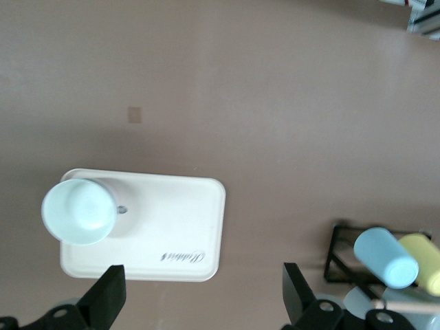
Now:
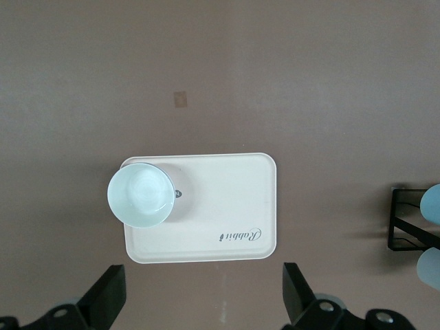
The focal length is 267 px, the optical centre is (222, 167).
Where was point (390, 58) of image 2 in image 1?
[346, 101]
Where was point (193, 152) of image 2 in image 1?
[142, 170]
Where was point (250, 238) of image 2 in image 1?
[192, 260]
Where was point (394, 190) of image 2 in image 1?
[335, 227]
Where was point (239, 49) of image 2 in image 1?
[201, 72]
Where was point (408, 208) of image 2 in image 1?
[345, 245]
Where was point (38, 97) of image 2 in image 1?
out of view
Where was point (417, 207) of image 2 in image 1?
[353, 245]
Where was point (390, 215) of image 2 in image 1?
[329, 249]
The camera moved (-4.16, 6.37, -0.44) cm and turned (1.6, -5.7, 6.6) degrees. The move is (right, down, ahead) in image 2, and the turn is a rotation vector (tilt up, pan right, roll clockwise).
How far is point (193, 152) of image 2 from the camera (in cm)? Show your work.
Same point in image 1: (142, 170)
Lens distortion: small
With the camera's turn undone = (142, 170) rotated by (-1.6, 5.7, -6.6) degrees = (171, 185)
Parallax in y = 185 − 152 = 33 px
Pixels from centre = 185 − 167 = 18 px
Depth = (focal length × move down − pixels from centre × move ahead) ÷ parallax = (267 × 6.37 − 18 × (-0.44)) ÷ 33 = (1700.79 − (-7.92)) ÷ 33 = 1708.71 ÷ 33 = 51.8 cm
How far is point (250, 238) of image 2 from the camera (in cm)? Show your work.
Same point in image 1: (192, 260)
Lens distortion: small
With the camera's turn undone = (192, 260) rotated by (-1.6, 5.7, -6.6) degrees = (230, 269)
Parallax in y = 269 − 238 = 31 px
Pixels from centre = 269 − 167 = 102 px
Depth = (focal length × move down − pixels from centre × move ahead) ÷ parallax = (267 × 6.37 − 102 × (-0.44)) ÷ 31 = (1700.79 − (-44.88)) ÷ 31 = 1745.67 ÷ 31 = 56.3 cm
